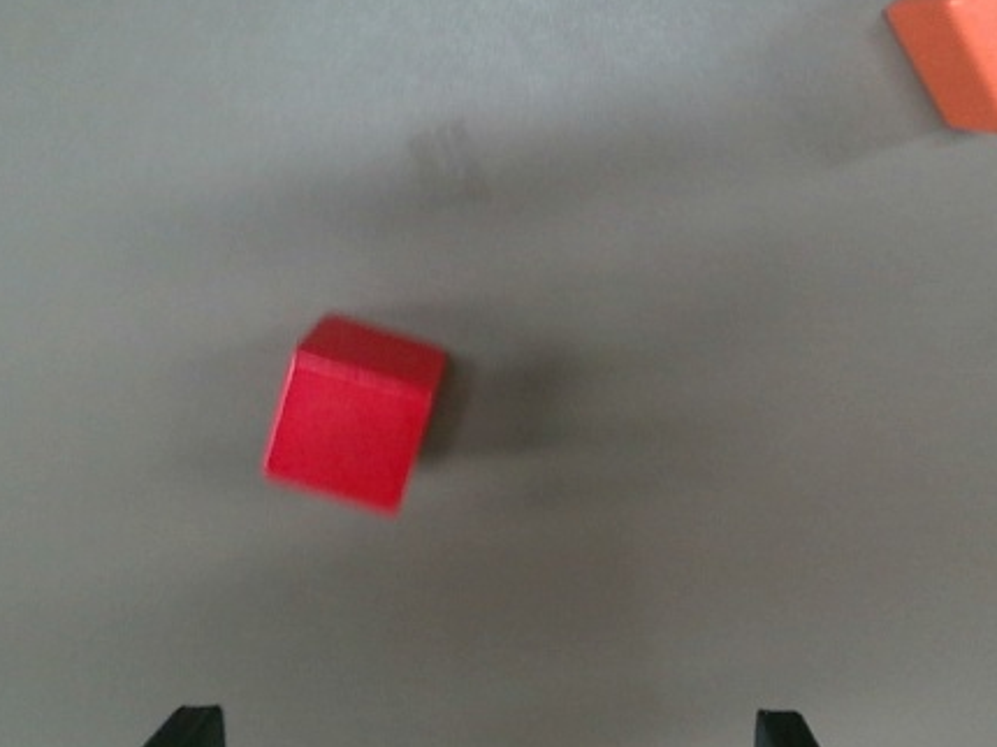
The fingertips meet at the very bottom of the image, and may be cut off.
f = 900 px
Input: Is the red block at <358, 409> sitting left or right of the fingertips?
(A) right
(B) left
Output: (B)
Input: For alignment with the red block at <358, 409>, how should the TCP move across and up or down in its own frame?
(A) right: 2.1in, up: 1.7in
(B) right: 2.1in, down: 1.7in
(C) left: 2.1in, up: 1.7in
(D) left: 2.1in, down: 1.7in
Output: (C)
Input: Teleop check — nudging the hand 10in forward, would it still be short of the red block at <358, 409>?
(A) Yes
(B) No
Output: (B)
